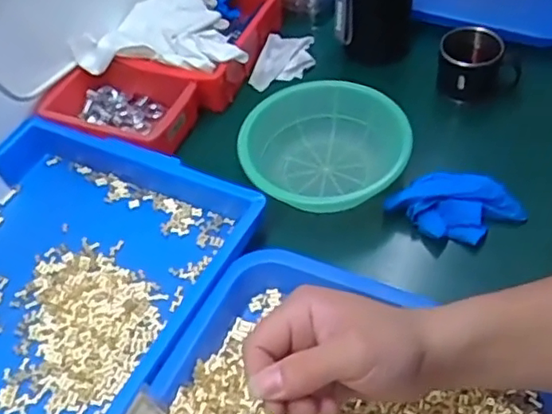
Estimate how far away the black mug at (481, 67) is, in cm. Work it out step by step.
Opposite edges: (437, 67), (521, 67)
Actual size ≈ 9.2 cm
Apparent size = 521 − 437 = 84 px
Focal length ≈ 610 px
Depth = focal length × actual size / apparent size = 610 × 9.2 / 84 = 66.8 cm
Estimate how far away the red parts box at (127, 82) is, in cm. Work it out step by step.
Opposite edges: (56, 83), (194, 125)
Actual size ≈ 15.8 cm
Apparent size = √((194 − 56)² + (125 − 83)²) = 144 px
Depth = focal length × actual size / apparent size = 610 × 15.8 / 144 = 66.9 cm
